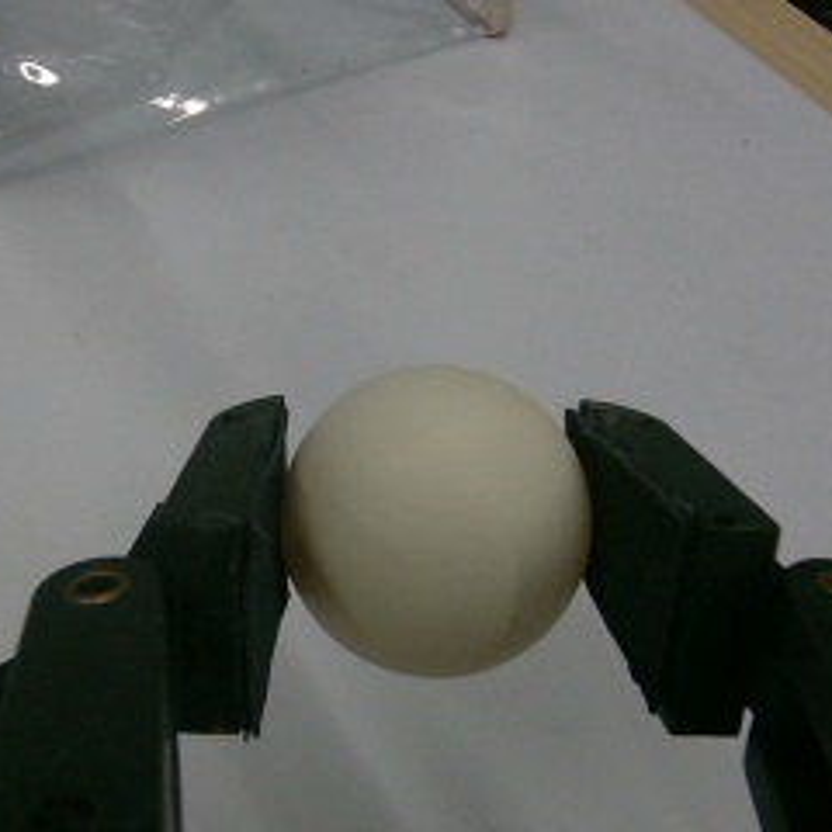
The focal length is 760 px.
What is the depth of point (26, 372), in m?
0.190
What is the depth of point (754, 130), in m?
0.285
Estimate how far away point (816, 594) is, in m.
0.066
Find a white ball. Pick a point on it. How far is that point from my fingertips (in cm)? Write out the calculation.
Where the fingertips would meet: at (429, 459), depth ~ 11.2 cm
White ball: at (435, 490), depth ~ 7.8 cm
Ahead = object depth - fingertip depth = 7.8 - 11.2 = -3.4 cm
Right of the fingertips ~ -0.2 cm
Down from the fingertips ~ 0.1 cm
Total distance = sqrt(ahead**2 + right**2 + down**2) = sqrt((-3.4)**2 + (-0.2)**2 + 0.1**2) = 3.4 cm
